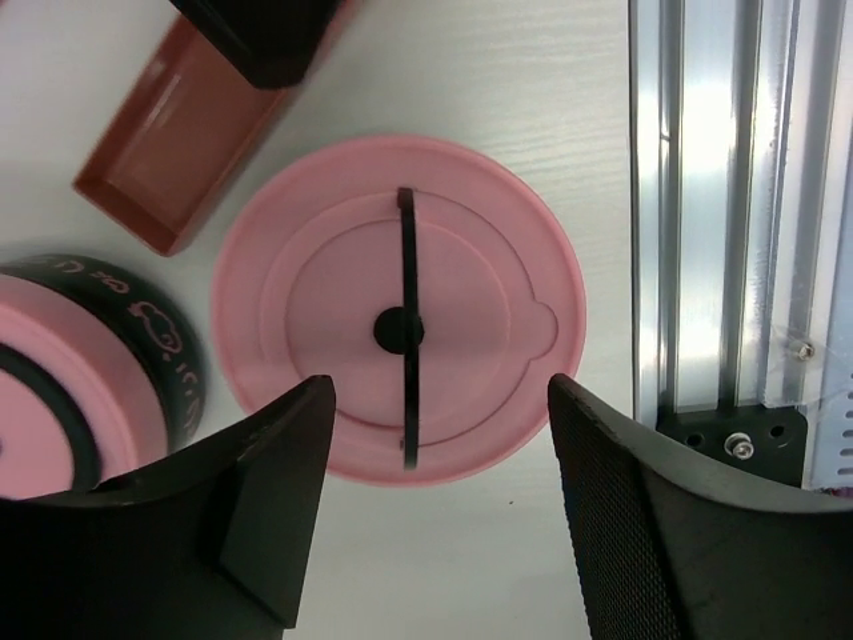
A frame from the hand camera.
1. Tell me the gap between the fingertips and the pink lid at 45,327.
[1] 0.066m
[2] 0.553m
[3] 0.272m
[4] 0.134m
4
